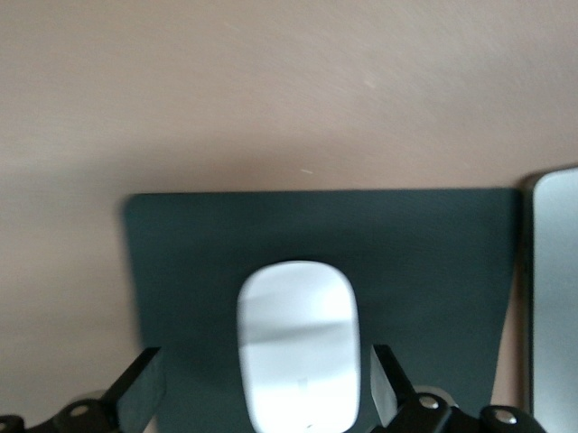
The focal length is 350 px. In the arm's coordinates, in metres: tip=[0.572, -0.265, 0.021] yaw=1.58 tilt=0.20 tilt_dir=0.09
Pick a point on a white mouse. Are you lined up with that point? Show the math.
White mouse: at (298, 344)
Going straight down, the gripper lands at: (270, 335)
Offset right in the picture: about 0.014 m
Offset up in the picture: about -0.004 m
Picture right, in the arm's axes = (cos(yaw), sin(yaw)) = (cos(1.58), sin(1.58)) = (-0.009, 1.000)
Picture up, in the arm's axes = (-sin(yaw), cos(yaw)) = (-1.000, -0.009)
Move = offset right * picture right + offset up * picture up = 0.014 * (-0.009, 1.000) + (-0.004) * (-1.000, -0.009) = (0.004, 0.014) m
Target = tip + move = (0.572, -0.265) + (0.004, 0.014) = (0.576, -0.251) m
Length of the move = sqrt(0.004^2 + 0.014^2) = 0.015 m
Lined up (within 0.02 m)? 0.015 < 0.02, so yes
